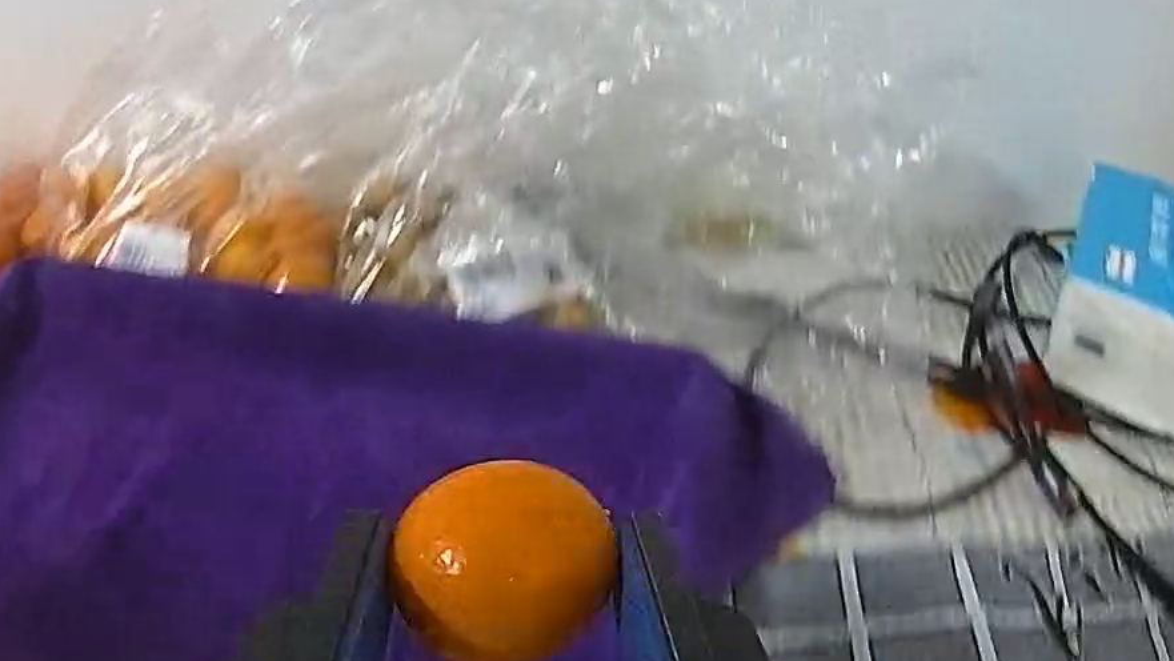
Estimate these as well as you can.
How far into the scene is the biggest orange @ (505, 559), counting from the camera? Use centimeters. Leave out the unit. 10.5
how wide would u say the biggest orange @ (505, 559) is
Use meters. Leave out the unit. 0.030
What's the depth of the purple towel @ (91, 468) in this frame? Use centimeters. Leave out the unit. 30.0
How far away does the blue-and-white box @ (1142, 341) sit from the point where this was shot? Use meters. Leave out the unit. 0.271
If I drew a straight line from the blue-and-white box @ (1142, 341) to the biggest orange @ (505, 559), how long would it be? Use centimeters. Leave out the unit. 31.7
